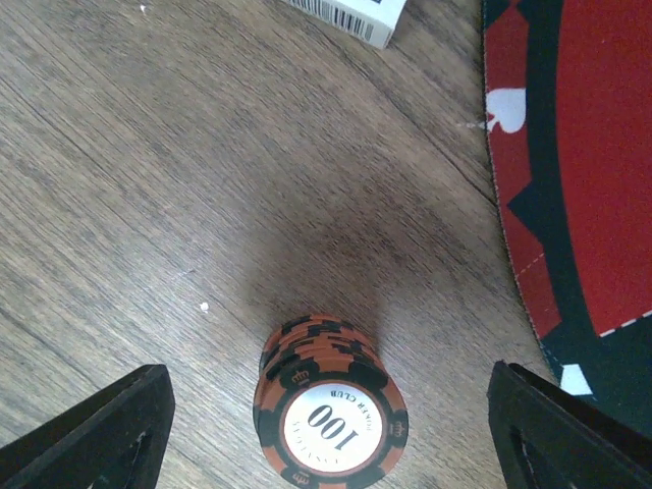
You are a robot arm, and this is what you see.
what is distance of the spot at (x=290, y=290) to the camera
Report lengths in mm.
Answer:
132 millimeters.
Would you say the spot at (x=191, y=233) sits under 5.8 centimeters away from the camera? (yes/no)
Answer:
No.
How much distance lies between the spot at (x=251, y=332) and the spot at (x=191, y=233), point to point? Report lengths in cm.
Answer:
3.9 centimeters.
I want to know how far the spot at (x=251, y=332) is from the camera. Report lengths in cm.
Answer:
13.5 centimeters.
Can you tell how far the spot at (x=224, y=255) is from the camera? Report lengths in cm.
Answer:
13.0 centimeters.
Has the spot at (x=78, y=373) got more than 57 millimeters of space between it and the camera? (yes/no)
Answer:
Yes.
